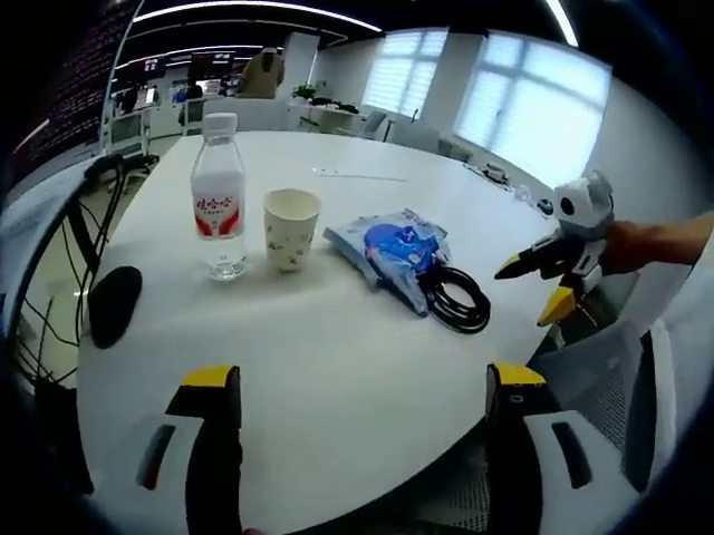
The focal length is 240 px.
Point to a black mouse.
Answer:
(114, 303)

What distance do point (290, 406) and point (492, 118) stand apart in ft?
10.34

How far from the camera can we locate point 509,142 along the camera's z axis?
2.05 m

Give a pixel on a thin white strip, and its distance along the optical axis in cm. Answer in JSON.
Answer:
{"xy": [359, 174], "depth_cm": 61.6}

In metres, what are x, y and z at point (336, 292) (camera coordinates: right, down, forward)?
(-0.032, 0.030, 0.266)

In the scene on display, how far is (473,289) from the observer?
32.5cm

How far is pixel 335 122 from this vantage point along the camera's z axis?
305.1 centimetres

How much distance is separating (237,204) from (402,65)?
4.48 metres

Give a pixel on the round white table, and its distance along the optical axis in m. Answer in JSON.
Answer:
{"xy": [335, 334], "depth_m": 0.222}

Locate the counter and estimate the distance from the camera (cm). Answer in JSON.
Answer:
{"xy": [335, 358], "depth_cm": 20.2}

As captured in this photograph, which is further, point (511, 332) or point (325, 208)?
point (325, 208)

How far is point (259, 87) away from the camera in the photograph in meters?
1.77

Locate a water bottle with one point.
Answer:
(219, 198)

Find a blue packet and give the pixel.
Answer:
(391, 251)

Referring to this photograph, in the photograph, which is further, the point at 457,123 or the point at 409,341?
the point at 457,123

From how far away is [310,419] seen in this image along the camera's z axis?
0.499ft

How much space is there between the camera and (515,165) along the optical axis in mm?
2062

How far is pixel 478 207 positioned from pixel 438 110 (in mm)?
2869

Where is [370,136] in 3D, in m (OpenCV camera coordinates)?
(0.082, -1.564, 2.544)

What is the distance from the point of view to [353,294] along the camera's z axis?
27.0 cm

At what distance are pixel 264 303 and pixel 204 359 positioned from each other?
8.7 cm

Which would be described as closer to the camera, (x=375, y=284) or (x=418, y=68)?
(x=375, y=284)

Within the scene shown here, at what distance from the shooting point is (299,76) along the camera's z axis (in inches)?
160.06
